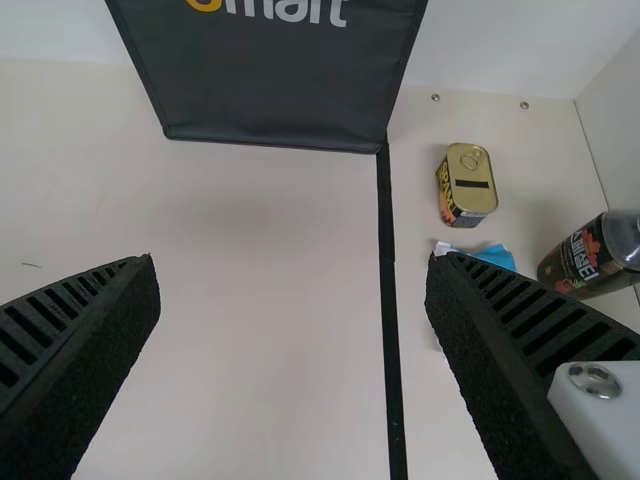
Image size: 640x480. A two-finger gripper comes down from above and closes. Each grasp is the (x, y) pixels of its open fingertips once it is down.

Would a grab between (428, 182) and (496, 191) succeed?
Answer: Yes

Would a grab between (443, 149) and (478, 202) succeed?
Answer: No

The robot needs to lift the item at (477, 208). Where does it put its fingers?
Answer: [[431, 184], [494, 216]]

